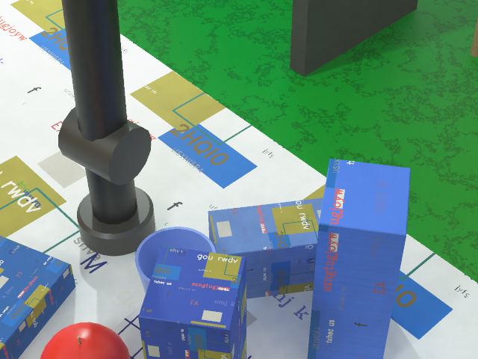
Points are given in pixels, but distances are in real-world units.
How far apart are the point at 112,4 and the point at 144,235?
0.278 m

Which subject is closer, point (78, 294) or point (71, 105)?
point (78, 294)

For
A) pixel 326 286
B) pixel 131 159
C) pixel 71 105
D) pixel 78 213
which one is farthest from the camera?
pixel 71 105

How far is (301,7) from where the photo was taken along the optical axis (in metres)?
2.104

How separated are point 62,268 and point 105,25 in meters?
0.262

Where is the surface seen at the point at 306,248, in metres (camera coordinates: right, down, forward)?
(0.067, 0.068, 0.867)

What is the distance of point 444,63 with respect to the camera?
2.273 meters

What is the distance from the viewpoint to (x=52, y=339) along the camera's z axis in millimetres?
792

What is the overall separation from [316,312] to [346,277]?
2.32 inches

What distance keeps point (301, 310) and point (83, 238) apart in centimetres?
24.9

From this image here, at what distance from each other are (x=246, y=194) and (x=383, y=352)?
10.80 inches

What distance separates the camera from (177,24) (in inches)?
94.79

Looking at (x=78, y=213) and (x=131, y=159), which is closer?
(x=131, y=159)

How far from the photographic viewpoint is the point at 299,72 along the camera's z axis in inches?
88.02

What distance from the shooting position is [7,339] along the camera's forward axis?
32.62 inches

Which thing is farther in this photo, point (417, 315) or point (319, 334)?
point (417, 315)

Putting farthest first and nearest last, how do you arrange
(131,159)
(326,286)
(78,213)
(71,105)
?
1. (71,105)
2. (78,213)
3. (131,159)
4. (326,286)

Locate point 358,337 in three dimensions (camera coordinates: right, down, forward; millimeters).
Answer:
(110, 146, 813)

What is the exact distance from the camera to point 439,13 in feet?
8.005

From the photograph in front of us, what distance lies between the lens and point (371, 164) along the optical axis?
767 mm

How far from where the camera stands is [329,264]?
75.0cm

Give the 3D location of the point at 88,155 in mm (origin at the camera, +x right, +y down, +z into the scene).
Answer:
(-148, -24, 861)

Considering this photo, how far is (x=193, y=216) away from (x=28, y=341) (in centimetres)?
23.4
